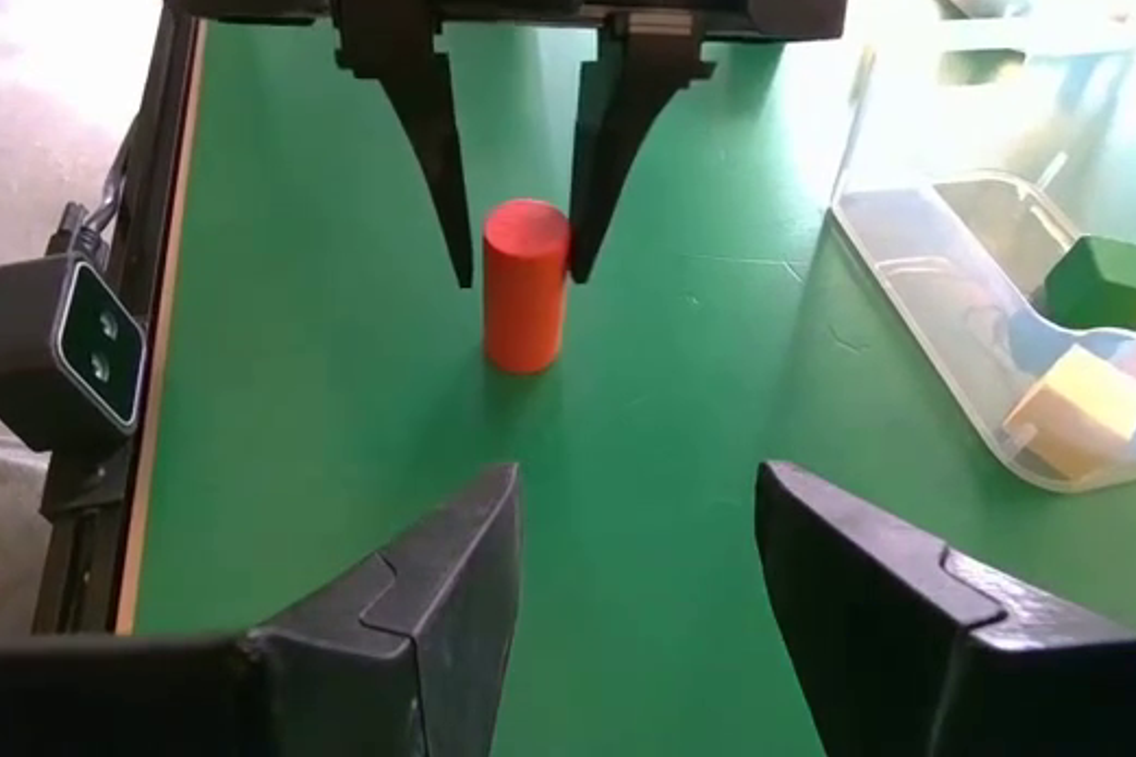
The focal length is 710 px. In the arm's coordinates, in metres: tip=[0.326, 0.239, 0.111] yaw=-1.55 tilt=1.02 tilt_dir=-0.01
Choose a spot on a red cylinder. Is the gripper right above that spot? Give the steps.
Red cylinder: at (526, 225)
Going straight down, the gripper lands at: (601, 687)
Gap right in the image ~ -0.026 m
Gap up in the image ~ 0.125 m
Image right, in the arm's axes = (cos(yaw), sin(yaw)) = (cos(-1.55), sin(-1.55)) = (0.021, -1.000)
Image up, in the arm's axes = (-sin(yaw), cos(yaw)) = (1.000, 0.021)
Move = gap right * image right + gap up * image up = -0.026 * (0.021, -1.000) + 0.125 * (1.000, 0.021) = (0.124, 0.029) m
Target = tip + move = (0.326, 0.239) + (0.124, 0.029) = (0.450, 0.268) m
Length of the move = sqrt(0.124**2 + 0.029**2) = 0.127 m
Lined up (within 0.02 m)? 0.127 >= 0.02, so no
